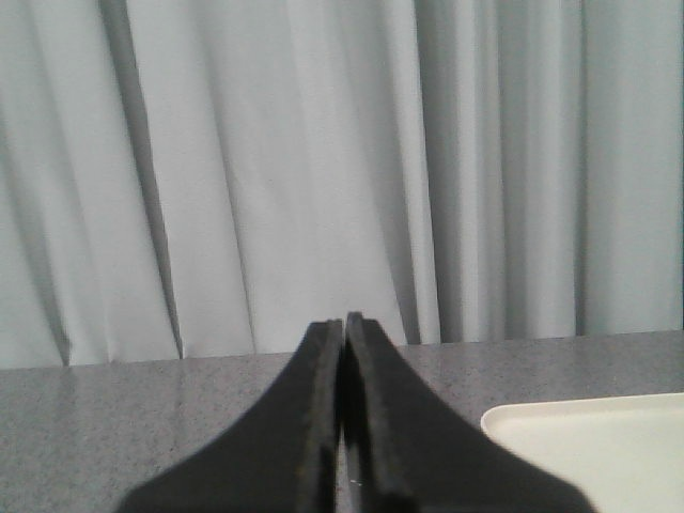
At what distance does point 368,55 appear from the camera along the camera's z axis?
0.64 metres

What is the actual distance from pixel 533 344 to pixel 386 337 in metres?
0.58

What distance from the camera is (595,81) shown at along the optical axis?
668 mm

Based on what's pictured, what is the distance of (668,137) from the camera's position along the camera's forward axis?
63.5 centimetres

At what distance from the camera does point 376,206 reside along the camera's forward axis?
0.65 meters

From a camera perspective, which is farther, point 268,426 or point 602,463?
point 602,463

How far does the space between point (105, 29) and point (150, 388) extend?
407 mm

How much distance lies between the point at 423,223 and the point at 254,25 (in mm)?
311

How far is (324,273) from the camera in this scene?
652mm

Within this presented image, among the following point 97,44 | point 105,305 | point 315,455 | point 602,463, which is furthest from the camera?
point 105,305

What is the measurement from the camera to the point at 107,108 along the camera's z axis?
602 mm

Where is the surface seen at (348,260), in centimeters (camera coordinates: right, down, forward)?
(0.8, 3.4, 64.8)

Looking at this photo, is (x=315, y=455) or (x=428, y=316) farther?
(x=428, y=316)

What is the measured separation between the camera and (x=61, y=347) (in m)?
0.66

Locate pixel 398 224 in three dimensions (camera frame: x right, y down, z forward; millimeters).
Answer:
(70, -10, 662)

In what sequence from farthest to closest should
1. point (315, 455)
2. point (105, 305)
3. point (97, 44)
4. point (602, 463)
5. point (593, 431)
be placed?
point (105, 305) > point (97, 44) > point (593, 431) > point (602, 463) > point (315, 455)

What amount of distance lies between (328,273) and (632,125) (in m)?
0.41

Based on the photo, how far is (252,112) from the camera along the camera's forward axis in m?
0.64

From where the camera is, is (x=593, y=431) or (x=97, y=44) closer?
(x=593, y=431)

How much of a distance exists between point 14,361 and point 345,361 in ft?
2.23

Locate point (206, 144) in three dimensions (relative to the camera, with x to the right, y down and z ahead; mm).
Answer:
(-158, -102, 610)

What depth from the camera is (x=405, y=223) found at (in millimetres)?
658
